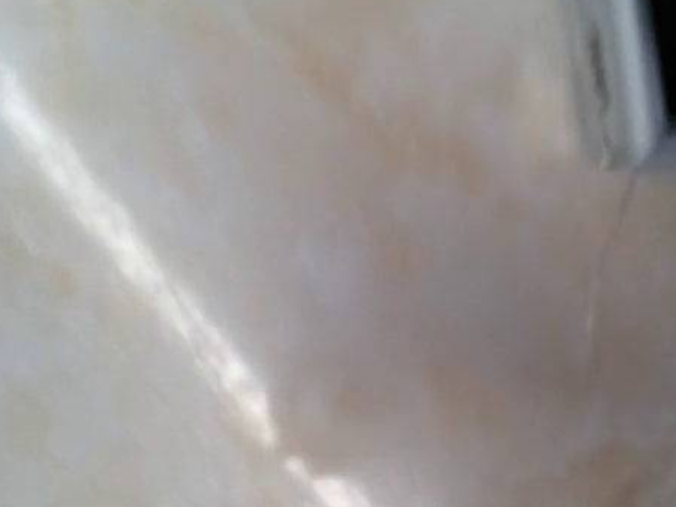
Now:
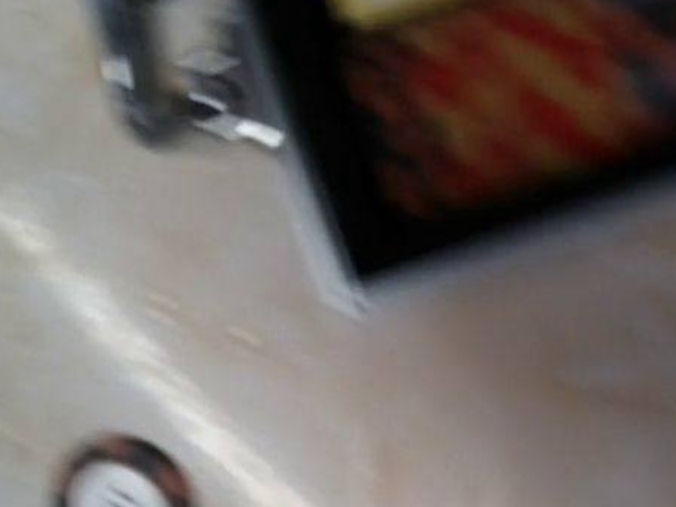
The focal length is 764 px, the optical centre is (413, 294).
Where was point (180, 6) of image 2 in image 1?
out of view
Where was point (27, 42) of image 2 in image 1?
out of view
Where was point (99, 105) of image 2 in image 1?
out of view
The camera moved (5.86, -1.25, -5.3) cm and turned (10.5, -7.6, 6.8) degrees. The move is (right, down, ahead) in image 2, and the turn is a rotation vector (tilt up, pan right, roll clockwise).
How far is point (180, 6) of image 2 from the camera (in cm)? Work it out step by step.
In image 1: out of view, so can't triangulate
Depth by eye ≈ 18.0 cm
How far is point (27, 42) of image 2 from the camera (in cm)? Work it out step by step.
In image 1: out of view, so can't triangulate
Depth by eye ≈ 18.6 cm
